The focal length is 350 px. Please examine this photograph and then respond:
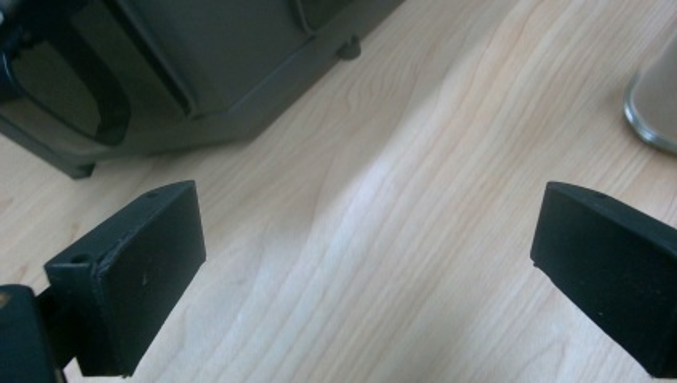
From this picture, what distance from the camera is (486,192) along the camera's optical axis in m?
0.165

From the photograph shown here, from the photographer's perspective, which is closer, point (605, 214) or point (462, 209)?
point (605, 214)

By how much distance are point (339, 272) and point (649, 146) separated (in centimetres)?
16.0

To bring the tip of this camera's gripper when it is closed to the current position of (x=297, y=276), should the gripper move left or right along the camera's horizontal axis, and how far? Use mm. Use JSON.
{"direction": "left", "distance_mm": 28}

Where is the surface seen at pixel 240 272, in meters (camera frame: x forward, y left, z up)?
(0.164, 0.047, -0.038)

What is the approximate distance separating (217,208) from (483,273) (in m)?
0.134

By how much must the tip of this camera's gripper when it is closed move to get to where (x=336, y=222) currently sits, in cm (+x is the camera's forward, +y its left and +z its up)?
(5.7, 1.1, -1.3)

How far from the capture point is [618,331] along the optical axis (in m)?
0.068

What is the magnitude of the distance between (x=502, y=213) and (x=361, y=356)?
0.291 ft

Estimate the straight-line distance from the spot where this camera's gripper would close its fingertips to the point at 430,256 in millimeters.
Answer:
58

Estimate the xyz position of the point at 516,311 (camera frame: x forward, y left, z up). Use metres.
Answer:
(0.136, -0.070, -0.047)

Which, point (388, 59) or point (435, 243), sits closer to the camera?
point (435, 243)

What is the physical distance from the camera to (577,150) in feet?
0.556

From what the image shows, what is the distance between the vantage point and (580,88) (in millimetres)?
190

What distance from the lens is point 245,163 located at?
20.0 centimetres

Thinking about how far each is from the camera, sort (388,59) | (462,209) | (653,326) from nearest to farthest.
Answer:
(653,326)
(462,209)
(388,59)

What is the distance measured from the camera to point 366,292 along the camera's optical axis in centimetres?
14.9

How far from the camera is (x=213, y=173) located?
0.201m

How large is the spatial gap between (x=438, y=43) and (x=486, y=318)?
0.575 feet

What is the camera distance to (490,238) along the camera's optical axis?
0.153 meters

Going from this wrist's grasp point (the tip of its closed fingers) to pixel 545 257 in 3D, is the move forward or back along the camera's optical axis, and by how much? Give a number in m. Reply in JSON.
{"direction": "back", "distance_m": 0.027}

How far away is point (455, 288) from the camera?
5.68 inches

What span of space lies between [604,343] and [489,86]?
0.140 m

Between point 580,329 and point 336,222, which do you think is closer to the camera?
point 580,329

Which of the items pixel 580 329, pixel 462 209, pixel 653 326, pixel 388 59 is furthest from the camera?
pixel 388 59

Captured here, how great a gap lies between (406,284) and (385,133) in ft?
0.284

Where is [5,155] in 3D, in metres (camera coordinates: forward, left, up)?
(0.251, 0.243, 0.027)
